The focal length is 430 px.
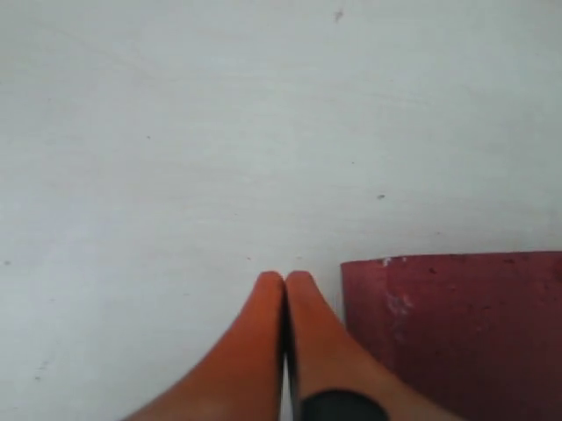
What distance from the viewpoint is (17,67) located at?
179 mm

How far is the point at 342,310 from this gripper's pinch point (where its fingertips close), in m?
0.06

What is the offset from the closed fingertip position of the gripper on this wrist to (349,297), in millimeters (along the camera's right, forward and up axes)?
(24, 43, -9)

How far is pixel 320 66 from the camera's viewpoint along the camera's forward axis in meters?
0.20

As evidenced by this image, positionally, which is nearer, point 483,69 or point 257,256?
point 257,256

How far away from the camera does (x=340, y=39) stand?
207mm

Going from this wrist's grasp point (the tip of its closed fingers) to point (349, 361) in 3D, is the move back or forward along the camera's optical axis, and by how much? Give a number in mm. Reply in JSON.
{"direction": "back", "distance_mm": 46}

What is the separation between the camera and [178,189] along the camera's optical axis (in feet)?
0.58

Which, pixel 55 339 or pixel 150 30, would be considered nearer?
pixel 55 339

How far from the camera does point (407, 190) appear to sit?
19.3 centimetres

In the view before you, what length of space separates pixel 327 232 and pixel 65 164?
0.11 meters

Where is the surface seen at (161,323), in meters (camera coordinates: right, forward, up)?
(-0.045, 0.165, -0.050)

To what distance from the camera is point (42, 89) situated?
0.587 ft

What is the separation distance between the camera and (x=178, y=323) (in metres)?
0.17

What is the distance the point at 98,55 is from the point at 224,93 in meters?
0.06

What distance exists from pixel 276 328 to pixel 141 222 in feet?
0.34

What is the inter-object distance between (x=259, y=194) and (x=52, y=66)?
0.10m

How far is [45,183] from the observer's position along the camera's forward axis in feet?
0.56

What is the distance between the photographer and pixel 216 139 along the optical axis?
7.30 inches

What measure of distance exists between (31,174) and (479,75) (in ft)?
0.67

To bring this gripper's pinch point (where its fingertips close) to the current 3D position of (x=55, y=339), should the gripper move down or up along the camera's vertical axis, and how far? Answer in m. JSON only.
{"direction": "down", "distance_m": 0.022}

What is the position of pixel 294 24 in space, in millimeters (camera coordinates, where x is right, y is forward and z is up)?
(7, 205, 78)

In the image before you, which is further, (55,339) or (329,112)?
(329,112)

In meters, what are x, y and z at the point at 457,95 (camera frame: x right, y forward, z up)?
(0.085, 0.209, 0.046)

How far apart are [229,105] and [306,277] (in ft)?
0.34
